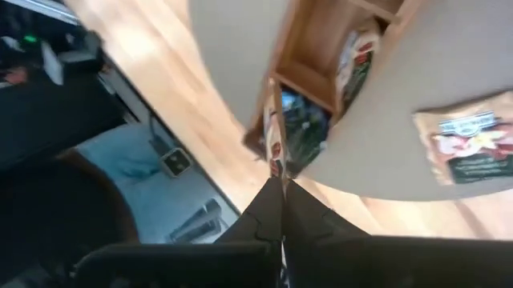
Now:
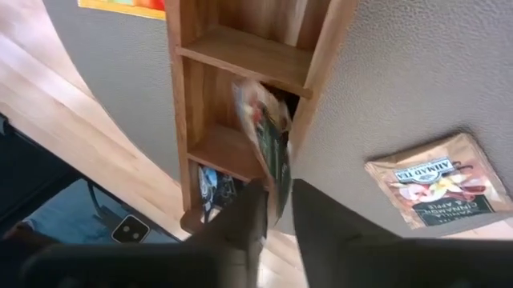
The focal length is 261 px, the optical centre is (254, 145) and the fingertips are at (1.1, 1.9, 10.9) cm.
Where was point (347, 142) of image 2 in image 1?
[406, 90]
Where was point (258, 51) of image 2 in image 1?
out of view
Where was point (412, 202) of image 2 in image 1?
[447, 157]
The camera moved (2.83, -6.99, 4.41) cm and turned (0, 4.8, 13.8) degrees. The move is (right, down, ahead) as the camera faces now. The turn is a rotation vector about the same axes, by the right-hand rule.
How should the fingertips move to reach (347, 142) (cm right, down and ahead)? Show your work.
In image 1: (406, 90)
Lens distortion: small
With the camera's turn undone = (406, 90) rotated by (0, -4.8, -13.8) degrees = (362, 62)
Shift in y = 62 - 142 = -80 px
Pixels from centre = 62 - 145 = -83 px
Depth = (focal length × move down - pixels from centre × move ahead) / shift = (261 × (-6.99) - (-83) × 4.41) / (-80) = (-1824.39 - (-366.03)) / (-80) = -1458.36 / (-80) = 18.2 cm
Right of the camera = (x - centre x) × depth / focal length = (347 - 254) × 18.2 / 261 = 6.5 cm
Down from the camera = (y - centre y) × depth / focal length = (142 - 145) × 18.2 / 261 = -0.2 cm
From the fingertips = (right, down, depth) - fingertips = (6.5, -0.2, 18.2) - (1.1, 1.9, 10.9) = (5.4, -2.1, 7.3) cm
Between the fingers? no
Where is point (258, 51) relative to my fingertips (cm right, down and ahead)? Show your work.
In image 1: out of view, so can't triangulate
Depth by eye ≈ 13.5 cm
Right of the camera = (x - centre x) × depth / focal length = (258 - 254) × 13.5 / 261 = 0.2 cm
Down from the camera = (y - centre y) × depth / focal length = (51 - 145) × 13.5 / 261 = -4.9 cm
From the fingertips = (right, down, depth) - fingertips = (0.2, -4.9, 13.5) - (1.1, 1.9, 10.9) = (-0.9, -6.8, 2.6) cm
Between the fingers? no
